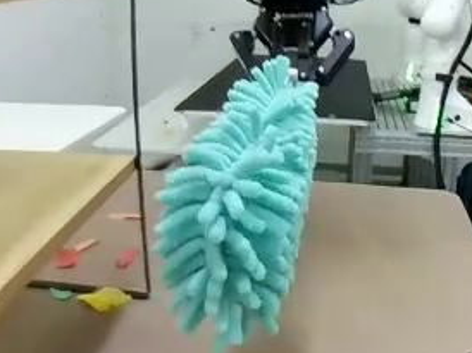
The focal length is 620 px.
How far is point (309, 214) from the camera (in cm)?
87.9
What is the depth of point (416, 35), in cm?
247.4
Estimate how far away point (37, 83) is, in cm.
262.2
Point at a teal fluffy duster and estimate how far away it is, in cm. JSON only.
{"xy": [236, 198], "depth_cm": 27.4}
